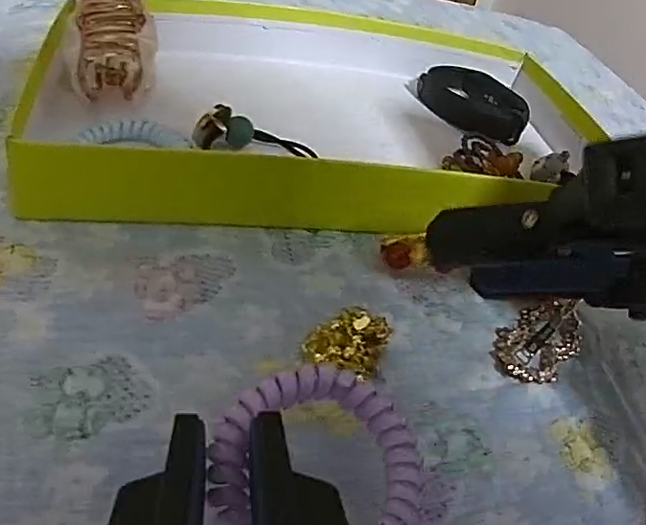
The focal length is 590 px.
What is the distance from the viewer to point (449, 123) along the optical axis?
12.38 inches

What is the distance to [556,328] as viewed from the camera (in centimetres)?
20.9

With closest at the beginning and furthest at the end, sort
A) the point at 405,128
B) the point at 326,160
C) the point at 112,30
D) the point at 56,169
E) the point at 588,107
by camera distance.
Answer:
the point at 56,169 → the point at 326,160 → the point at 112,30 → the point at 405,128 → the point at 588,107

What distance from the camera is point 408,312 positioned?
0.204 meters

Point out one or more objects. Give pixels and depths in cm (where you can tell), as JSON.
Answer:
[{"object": "lilac spiral coil hair tie", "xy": [328, 449]}, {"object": "rhinestone hair clip", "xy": [536, 346], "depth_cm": 20.3}]

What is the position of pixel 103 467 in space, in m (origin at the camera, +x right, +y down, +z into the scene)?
(-0.055, 0.053, 0.136)

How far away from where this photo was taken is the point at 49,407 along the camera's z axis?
0.471ft

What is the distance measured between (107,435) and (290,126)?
0.175 m

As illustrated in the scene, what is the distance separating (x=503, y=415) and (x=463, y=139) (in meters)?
0.148

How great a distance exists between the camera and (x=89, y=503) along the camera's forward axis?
0.420 feet

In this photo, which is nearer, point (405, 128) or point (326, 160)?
point (326, 160)

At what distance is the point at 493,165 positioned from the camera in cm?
27.5

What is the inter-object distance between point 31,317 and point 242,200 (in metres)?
0.084

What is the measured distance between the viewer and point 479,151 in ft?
0.915

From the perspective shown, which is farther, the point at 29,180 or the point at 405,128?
the point at 405,128

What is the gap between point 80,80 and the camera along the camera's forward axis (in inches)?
8.78

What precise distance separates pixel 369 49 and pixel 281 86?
6.8 centimetres

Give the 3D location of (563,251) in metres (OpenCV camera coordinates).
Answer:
(0.071, -0.003, 0.163)
